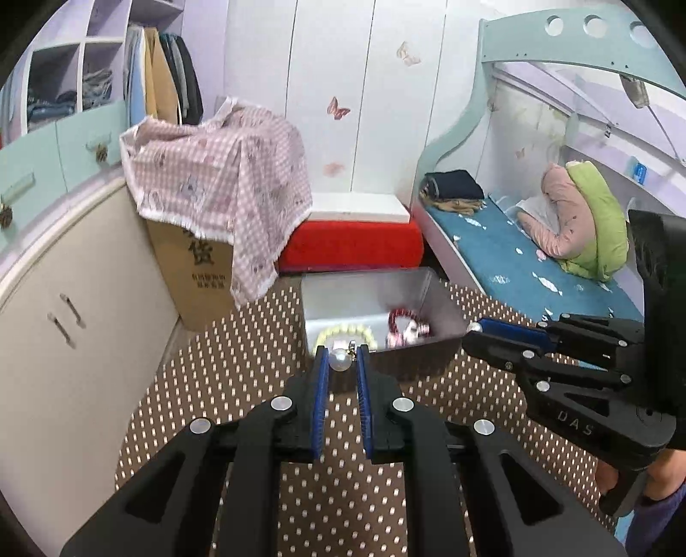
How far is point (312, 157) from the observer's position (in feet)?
4.498

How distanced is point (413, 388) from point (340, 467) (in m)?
0.107

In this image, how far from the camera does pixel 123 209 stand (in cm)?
62.5

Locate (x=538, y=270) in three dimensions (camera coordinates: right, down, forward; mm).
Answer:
(895, -81, 982)

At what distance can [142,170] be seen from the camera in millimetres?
622

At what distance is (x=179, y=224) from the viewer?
28.79 inches

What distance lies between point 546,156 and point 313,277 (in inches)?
81.58

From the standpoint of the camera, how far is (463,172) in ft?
4.331

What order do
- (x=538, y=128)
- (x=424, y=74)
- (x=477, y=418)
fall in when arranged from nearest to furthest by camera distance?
(x=477, y=418) < (x=424, y=74) < (x=538, y=128)

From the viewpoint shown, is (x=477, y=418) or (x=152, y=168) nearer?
(x=477, y=418)

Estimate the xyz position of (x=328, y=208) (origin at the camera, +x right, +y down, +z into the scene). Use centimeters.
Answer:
(-8.1, -39.8, 130.0)

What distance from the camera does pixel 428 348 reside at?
0.213m

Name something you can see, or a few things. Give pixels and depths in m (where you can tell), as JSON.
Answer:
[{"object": "pearl earring", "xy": [341, 359], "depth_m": 0.124}, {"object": "pale yellow bead bracelet", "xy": [347, 329]}, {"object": "brown polka-dot table", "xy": [240, 351], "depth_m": 0.264}, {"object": "red bead bracelet", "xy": [403, 321]}, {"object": "grey metal box", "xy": [365, 296], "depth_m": 0.289}]

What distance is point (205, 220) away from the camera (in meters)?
0.704

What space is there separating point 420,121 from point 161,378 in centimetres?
159.7

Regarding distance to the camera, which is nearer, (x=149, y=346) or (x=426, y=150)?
(x=149, y=346)

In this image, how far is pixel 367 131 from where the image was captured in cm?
129.6

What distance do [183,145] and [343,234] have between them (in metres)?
0.868
